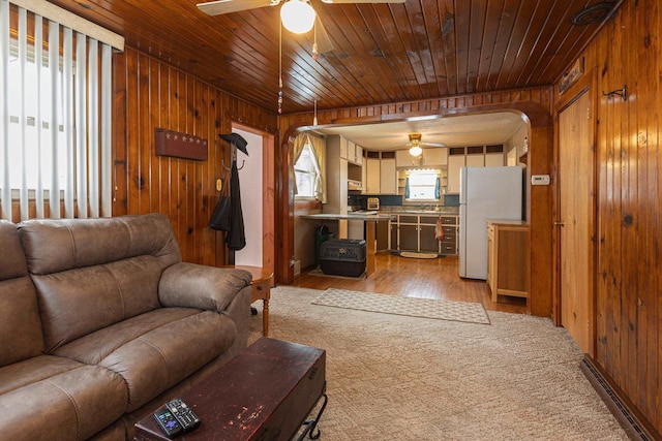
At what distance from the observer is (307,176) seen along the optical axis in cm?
570

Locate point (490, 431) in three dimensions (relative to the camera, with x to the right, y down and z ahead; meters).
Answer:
(0.80, 1.06, 1.68)

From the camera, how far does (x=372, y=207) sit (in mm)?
7961

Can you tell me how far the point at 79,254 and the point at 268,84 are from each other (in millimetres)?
2300

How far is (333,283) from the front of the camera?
4.70 m

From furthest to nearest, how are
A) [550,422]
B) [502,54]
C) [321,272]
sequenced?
[321,272]
[502,54]
[550,422]

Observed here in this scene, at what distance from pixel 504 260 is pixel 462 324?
3.80 feet

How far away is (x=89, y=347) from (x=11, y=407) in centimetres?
50

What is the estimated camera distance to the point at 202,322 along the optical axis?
1871mm

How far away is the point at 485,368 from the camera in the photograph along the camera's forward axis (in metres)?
2.32

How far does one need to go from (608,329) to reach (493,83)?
238 cm

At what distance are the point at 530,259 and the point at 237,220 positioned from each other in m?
3.02

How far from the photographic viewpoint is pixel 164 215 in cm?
273

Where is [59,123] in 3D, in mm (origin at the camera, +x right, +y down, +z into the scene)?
(-1750, -627, 2156)

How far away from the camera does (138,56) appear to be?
2.59 meters

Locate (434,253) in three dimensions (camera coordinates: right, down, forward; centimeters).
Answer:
(217, 69, 699)

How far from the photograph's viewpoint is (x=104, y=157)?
7.91 ft

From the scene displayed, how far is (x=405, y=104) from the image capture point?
3.92 m

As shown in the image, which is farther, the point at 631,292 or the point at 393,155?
the point at 393,155

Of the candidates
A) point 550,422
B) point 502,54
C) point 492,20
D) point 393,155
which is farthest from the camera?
point 393,155

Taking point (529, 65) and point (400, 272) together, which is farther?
point (400, 272)

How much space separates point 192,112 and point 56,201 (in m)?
1.43

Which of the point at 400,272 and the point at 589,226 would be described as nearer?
the point at 589,226
